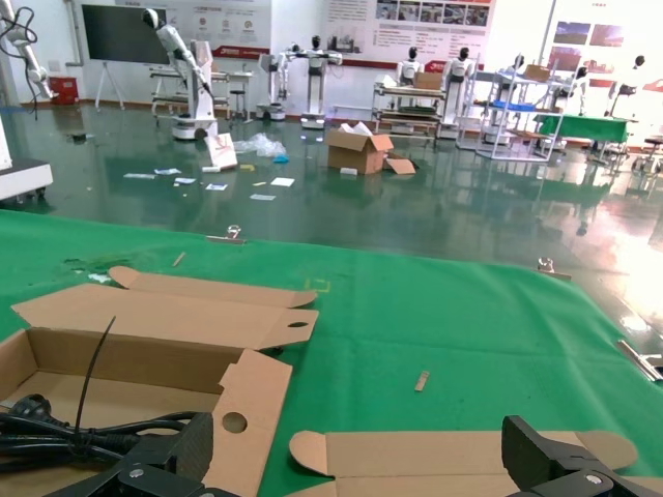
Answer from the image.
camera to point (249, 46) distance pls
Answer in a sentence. The camera depth at point (249, 46) is 5.33 m.
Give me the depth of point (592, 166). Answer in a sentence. Point (592, 166) lies at roughly 4.84 m from the camera.
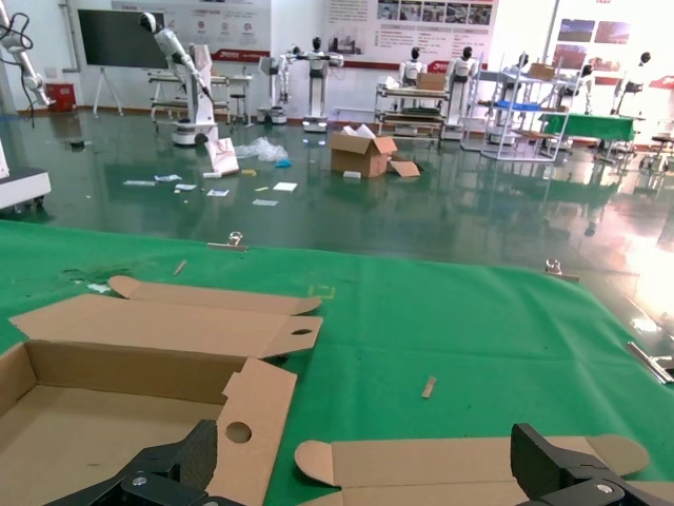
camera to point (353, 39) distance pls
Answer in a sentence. The camera depth at point (353, 39) is 5.34 m.
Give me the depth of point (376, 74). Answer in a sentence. Point (376, 74) lies at roughly 5.47 m from the camera.
